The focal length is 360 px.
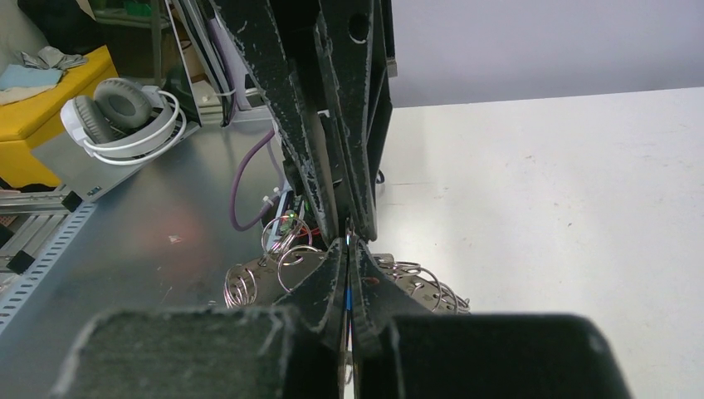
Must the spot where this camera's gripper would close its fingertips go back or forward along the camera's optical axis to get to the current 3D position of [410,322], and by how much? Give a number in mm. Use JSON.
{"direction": "back", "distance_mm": 117}

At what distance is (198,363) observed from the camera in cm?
3.0

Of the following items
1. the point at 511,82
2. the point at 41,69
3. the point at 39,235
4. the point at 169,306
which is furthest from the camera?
the point at 41,69

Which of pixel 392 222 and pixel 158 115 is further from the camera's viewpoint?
pixel 158 115

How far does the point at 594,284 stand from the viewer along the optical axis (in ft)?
1.29

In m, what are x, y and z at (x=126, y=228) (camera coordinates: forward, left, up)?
(0.562, 0.357, -0.040)

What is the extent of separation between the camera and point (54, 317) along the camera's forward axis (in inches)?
18.36

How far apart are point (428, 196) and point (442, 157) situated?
0.09 meters

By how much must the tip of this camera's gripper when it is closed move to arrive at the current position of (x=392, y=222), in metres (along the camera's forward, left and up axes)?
(0.346, -0.056, -0.009)

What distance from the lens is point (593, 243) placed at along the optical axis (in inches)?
16.89

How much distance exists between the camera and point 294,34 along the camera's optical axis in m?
0.13

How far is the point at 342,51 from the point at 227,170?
1.792ft

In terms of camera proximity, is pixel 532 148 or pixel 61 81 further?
pixel 61 81

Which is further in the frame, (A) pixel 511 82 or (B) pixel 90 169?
(A) pixel 511 82

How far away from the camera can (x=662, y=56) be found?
2.131 ft

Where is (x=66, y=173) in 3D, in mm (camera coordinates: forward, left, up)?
(658, 532, 54)

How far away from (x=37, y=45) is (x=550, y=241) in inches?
119.06

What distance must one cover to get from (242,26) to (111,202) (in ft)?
2.04

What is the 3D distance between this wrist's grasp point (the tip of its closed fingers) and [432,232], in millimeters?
342

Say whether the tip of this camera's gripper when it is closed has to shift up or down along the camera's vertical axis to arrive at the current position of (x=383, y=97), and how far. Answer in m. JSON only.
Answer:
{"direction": "up", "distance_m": 0.070}

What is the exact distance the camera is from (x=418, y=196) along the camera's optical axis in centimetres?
52.2

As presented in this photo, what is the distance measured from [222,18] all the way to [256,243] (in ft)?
1.36

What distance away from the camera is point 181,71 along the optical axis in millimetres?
690

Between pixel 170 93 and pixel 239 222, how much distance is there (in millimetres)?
355

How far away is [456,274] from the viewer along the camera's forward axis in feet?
1.40

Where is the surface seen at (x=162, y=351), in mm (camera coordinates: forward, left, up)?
(31, 17, -13)

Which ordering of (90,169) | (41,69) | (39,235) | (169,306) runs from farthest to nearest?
(41,69)
(90,169)
(39,235)
(169,306)
